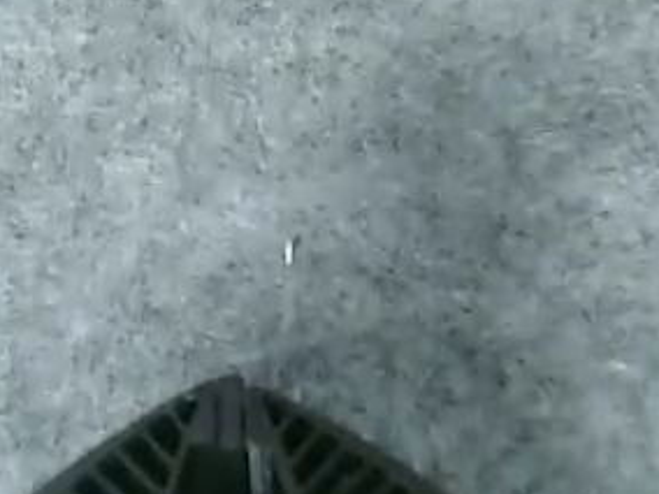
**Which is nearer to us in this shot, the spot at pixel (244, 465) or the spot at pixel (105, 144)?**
the spot at pixel (244, 465)

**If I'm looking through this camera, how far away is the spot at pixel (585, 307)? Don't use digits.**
seven inches

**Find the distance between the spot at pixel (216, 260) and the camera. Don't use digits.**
seven inches

